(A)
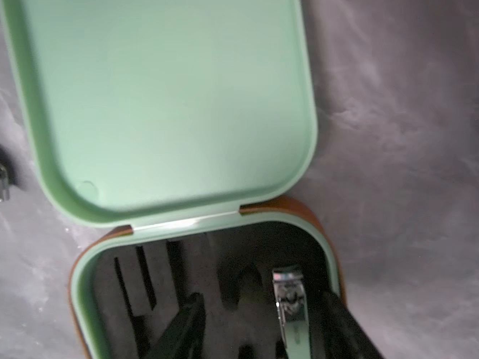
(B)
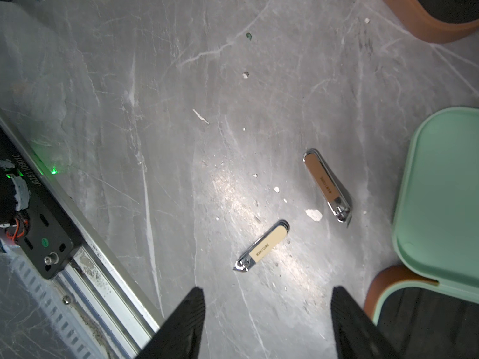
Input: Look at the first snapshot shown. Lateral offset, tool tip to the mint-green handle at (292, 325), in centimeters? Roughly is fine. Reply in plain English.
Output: 2 centimetres to the right, approximately.
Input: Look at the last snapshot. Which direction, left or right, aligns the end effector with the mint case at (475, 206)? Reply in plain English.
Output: My answer: right.
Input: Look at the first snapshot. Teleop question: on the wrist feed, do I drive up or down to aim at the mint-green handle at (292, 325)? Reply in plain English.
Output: Down, in the camera frame.
